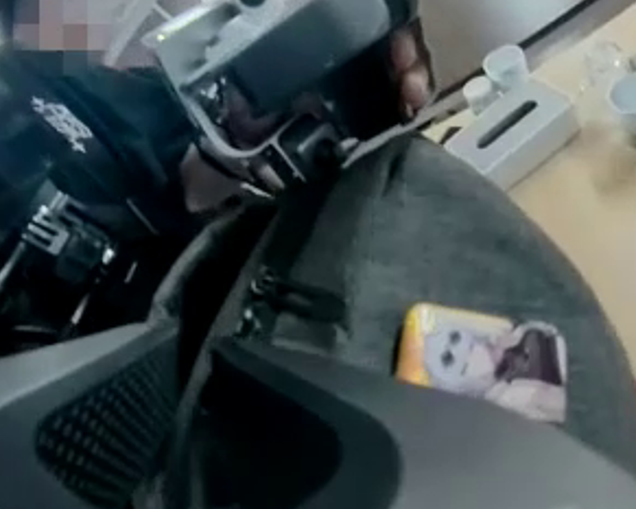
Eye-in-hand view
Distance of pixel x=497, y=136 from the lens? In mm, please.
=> The camera is 562 mm from pixel x=497, y=136.
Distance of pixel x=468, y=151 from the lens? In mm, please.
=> The camera is 590 mm from pixel x=468, y=151.
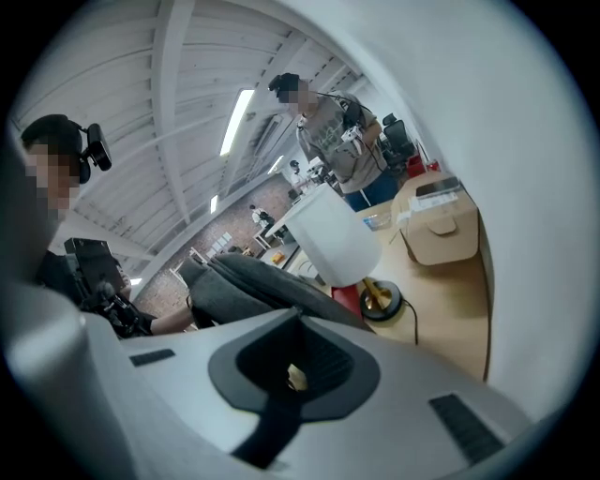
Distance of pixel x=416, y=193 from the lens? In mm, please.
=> The camera is 399 mm from pixel x=416, y=193.
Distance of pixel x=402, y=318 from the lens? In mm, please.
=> The camera is 295 mm from pixel x=402, y=318.
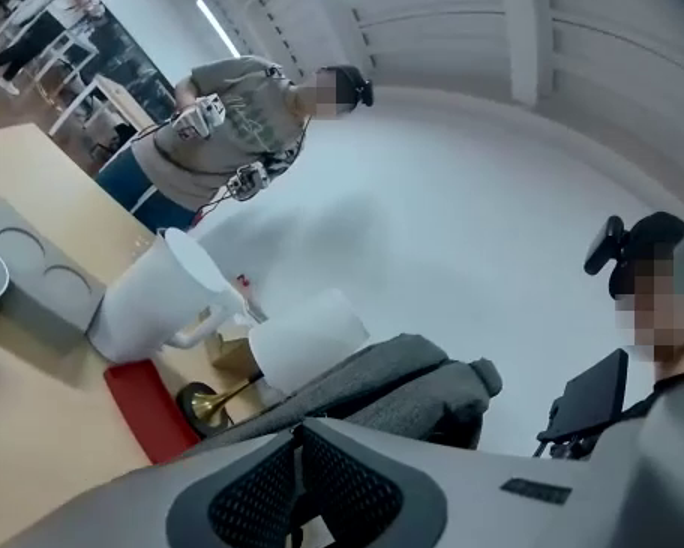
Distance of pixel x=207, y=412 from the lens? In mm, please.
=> The camera is 341 mm from pixel x=207, y=412.
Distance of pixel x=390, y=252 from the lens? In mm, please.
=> The camera is 876 mm from pixel x=390, y=252.
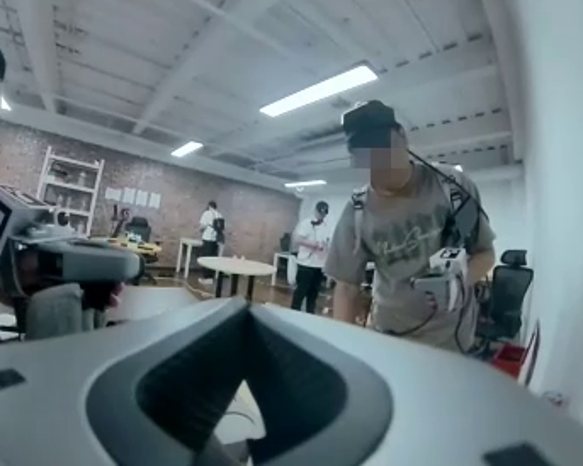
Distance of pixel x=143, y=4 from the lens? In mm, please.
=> The camera is 1445 mm from pixel x=143, y=4.
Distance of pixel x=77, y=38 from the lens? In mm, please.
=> The camera is 1671 mm from pixel x=77, y=38.
